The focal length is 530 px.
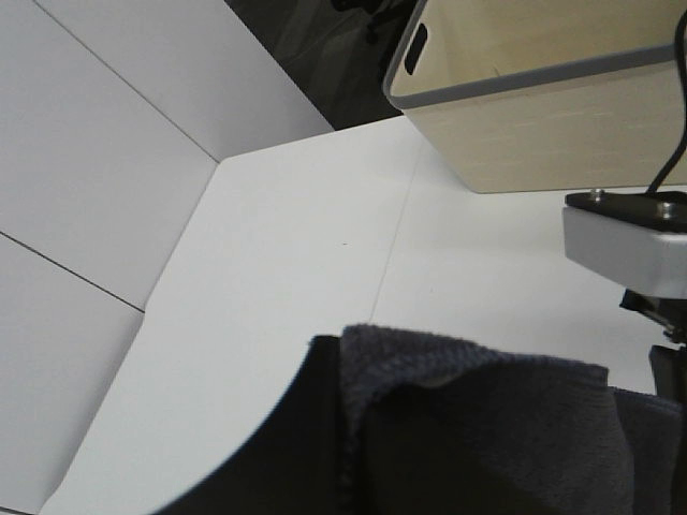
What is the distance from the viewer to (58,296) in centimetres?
100.4

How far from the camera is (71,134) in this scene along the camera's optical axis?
1068mm

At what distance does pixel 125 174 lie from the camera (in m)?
1.151

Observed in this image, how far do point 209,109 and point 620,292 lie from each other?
109.0 cm

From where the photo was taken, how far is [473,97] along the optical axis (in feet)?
1.843

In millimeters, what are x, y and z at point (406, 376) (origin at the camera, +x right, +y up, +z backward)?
(11, -24, -91)

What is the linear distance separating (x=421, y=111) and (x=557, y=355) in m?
0.313

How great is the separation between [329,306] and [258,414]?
190 mm

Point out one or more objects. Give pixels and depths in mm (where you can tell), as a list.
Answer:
- towel [483, 430]
- beige box [536, 98]: 540 mm

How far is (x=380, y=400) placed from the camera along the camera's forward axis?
0.288ft

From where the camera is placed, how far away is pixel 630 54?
45.3cm

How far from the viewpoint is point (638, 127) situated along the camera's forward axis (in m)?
0.529

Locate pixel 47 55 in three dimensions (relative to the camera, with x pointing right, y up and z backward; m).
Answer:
(-0.576, 0.351, -1.050)

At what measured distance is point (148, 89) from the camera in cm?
122.9

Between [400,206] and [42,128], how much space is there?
708 mm

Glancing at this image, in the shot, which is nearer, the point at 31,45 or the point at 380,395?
the point at 380,395

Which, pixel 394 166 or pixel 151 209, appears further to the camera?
pixel 151 209

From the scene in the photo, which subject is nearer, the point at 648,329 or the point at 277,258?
the point at 648,329
